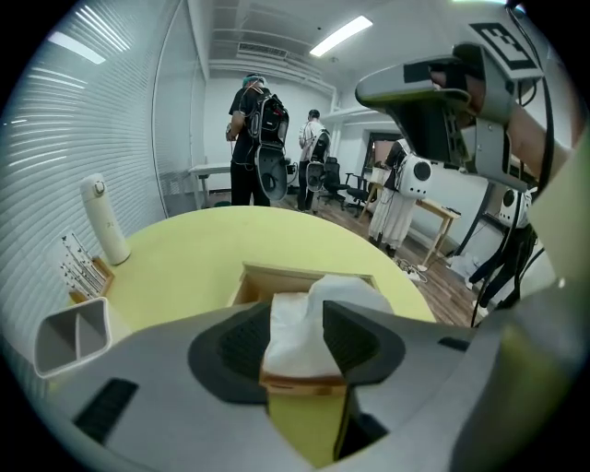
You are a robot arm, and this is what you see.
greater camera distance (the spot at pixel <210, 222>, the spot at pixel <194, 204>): The spot at pixel <194, 204>
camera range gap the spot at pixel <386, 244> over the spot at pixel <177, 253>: 130.5 cm
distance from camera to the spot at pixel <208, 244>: 31.7 cm
